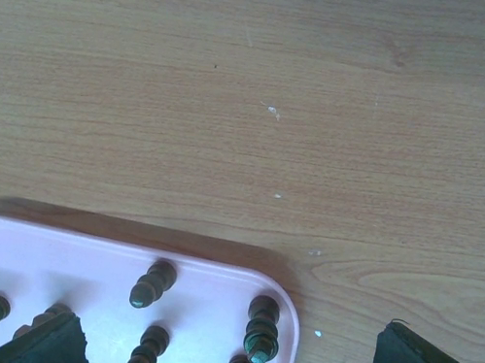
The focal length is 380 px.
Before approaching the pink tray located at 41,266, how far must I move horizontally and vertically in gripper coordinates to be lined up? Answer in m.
Go 0.12 metres to the left and 0.07 metres down.
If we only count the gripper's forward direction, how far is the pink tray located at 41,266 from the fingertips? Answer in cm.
12 centimetres along the approach axis.
